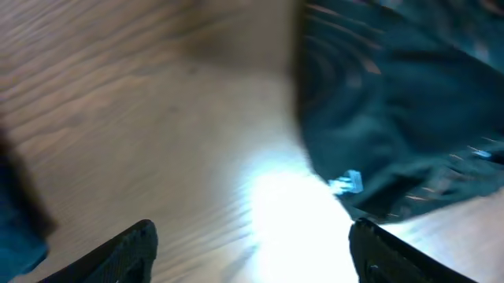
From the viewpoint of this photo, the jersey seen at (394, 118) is 224 mm away.
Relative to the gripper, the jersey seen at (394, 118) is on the right.
